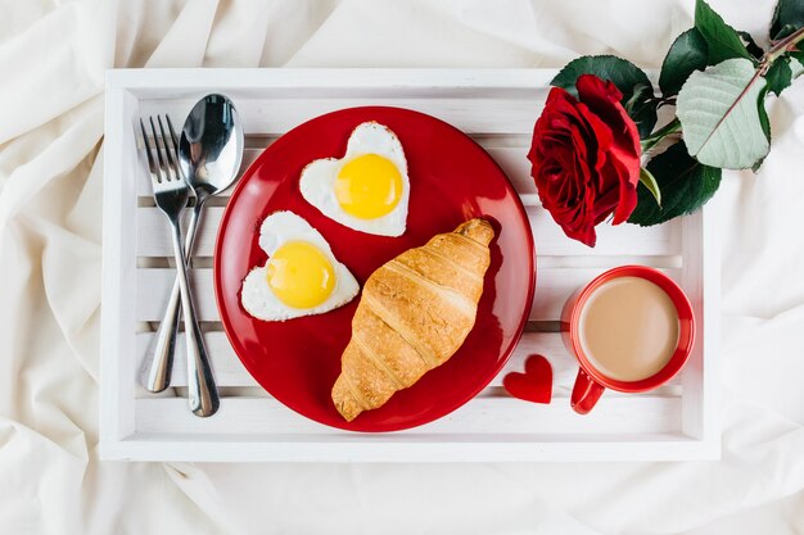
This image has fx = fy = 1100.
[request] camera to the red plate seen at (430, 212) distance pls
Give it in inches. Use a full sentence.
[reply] The distance between the lens and the red plate seen at (430, 212) is 29.8 in.
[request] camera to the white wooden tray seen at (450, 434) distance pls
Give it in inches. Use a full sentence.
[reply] The distance between the lens and the white wooden tray seen at (450, 434) is 30.0 in.
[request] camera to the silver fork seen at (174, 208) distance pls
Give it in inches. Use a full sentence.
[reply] The distance between the lens and the silver fork seen at (174, 208) is 29.9 in.
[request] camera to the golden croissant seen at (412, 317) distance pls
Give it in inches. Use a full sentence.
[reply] The distance between the lens and the golden croissant seen at (412, 317) is 28.0 in.
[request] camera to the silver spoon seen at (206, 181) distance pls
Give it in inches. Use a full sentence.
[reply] The distance between the lens and the silver spoon seen at (206, 181) is 29.9 in.
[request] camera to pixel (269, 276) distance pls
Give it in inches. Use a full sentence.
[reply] The distance between the lens and pixel (269, 276) is 29.4 in.
